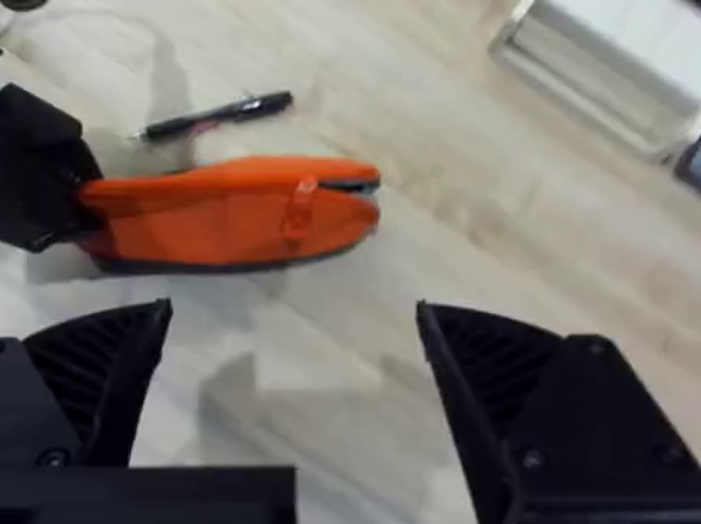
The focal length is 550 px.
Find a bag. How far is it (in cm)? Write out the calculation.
Location: (229, 211)
Edge pixels: (104, 223), (376, 202)
Apparent span = √((376 − 104)² + (223 − 202)²) = 273 px
Real span ≈ 19.2 cm
Distance from the camera = focal length × real span / apparent span = 550 × 19.2 / 273 = 38.7 cm
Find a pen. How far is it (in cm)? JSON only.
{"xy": [219, 116], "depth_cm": 46.9}
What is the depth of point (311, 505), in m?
0.424
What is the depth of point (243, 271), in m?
0.451
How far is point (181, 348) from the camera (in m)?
0.438
